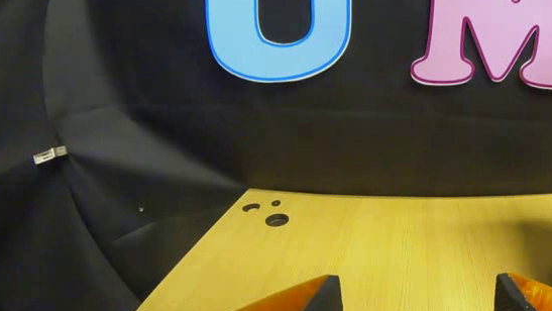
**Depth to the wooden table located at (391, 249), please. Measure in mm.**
524 mm

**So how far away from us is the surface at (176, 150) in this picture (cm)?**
71.6 cm

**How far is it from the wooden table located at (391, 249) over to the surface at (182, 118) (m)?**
0.508 m

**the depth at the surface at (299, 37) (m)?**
0.509 m

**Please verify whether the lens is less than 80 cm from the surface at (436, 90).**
Yes

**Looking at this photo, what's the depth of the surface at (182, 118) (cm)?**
67.4 cm

